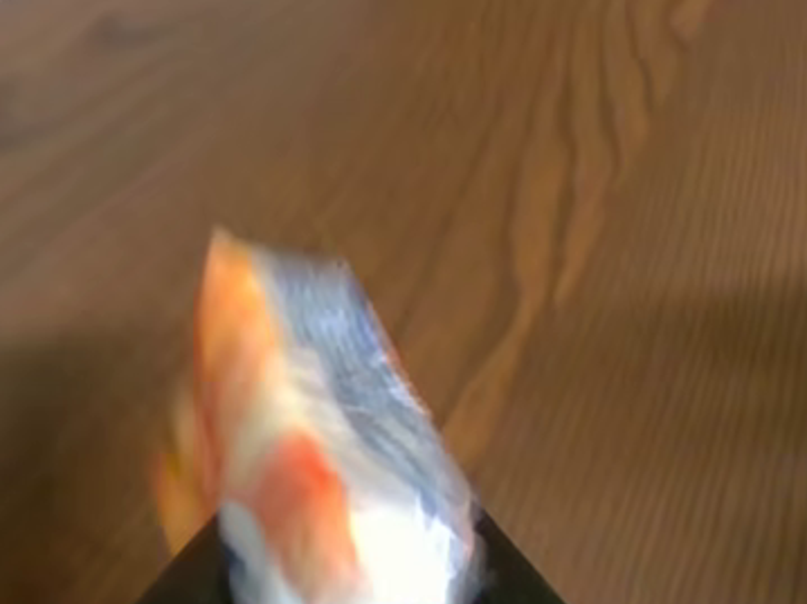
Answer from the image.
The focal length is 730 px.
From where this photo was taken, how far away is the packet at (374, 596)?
2.9 inches
